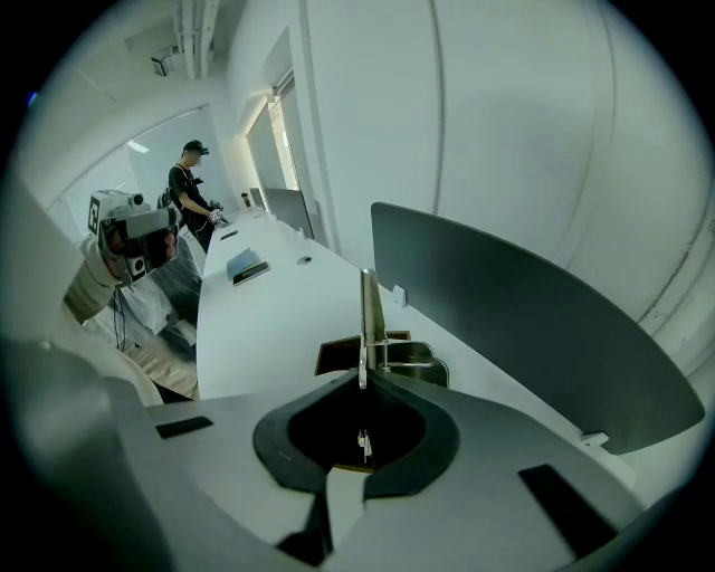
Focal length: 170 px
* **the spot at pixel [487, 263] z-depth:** 21.7 cm
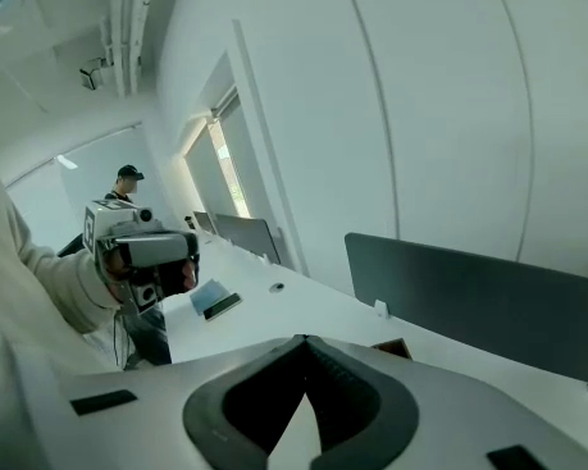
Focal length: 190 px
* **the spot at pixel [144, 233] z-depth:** 21.9 cm
